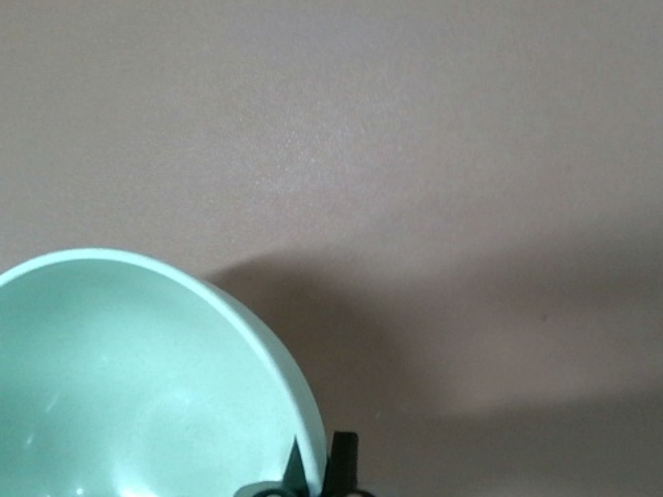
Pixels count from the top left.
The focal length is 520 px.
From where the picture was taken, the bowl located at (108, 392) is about 7.4 in away.
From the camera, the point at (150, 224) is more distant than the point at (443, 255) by 1.3 in.
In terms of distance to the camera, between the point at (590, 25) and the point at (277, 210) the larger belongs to the point at (277, 210).
